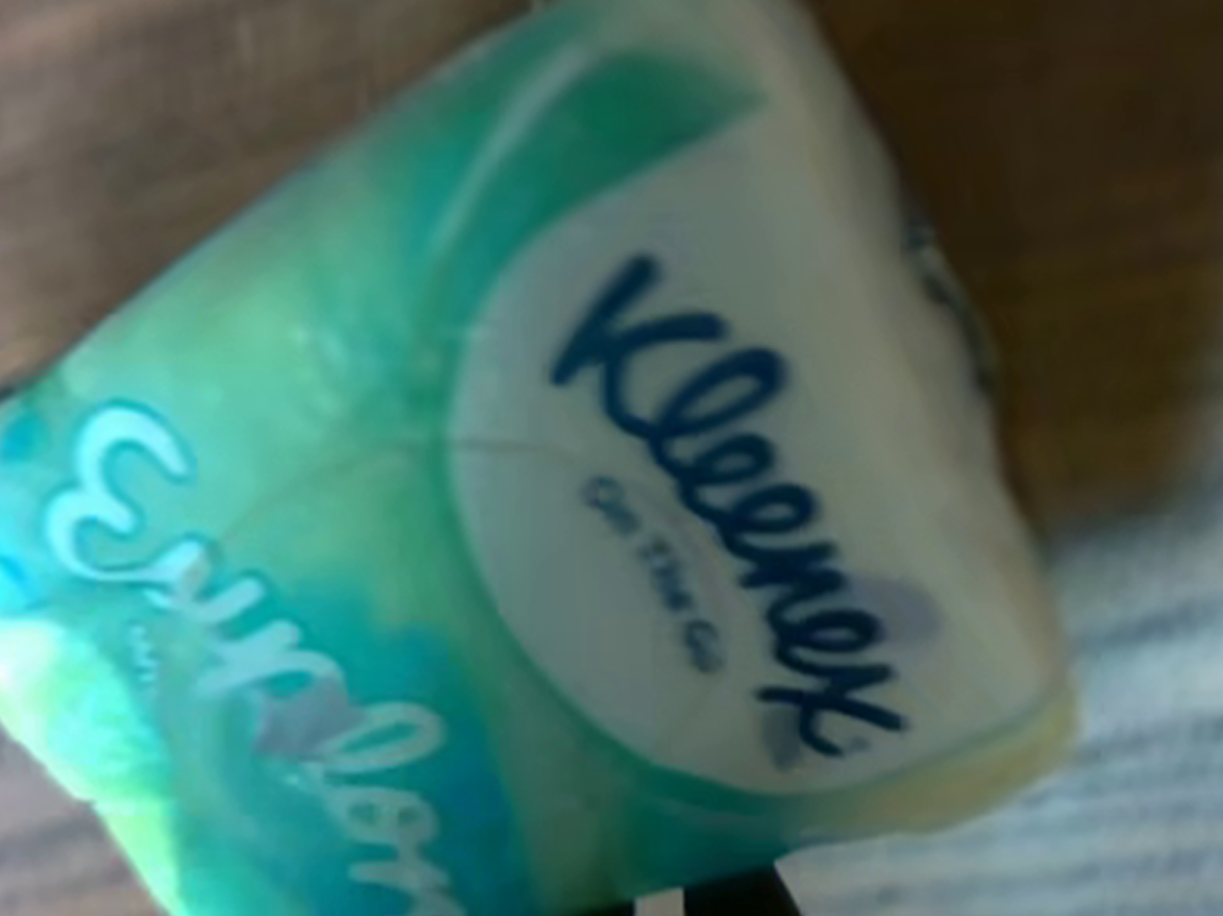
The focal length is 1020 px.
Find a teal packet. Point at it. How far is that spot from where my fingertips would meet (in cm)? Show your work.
Where the fingertips would meet: at (688, 845), depth ≈ 9.5 cm
Teal packet: at (471, 572), depth ≈ 6.3 cm
Forward = object depth − fingertip depth = 6.3 − 9.5 = -3.2 cm
Right of the fingertips ≈ -1.3 cm
Down from the fingertips ≈ -2.9 cm
Total distance = √(forward² + right² + down²) = √((-3.2)² + (-1.3)² + (-2.9)²) = 4.5 cm
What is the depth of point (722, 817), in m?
0.07
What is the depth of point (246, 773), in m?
0.07
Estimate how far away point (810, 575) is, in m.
0.06
